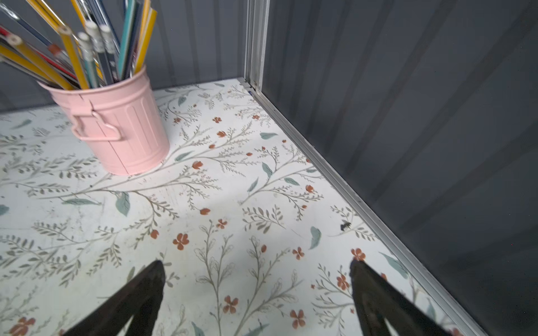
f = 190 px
left/right shift for the pink pencil cup located at x=116, y=128: left by 149 mm
forward reach from the fingertips to the pink pencil cup located at x=116, y=128: 135 mm
fingers-to-pink pencil cup located at x=116, y=128 vertical offset, tool frame: up by 29 mm
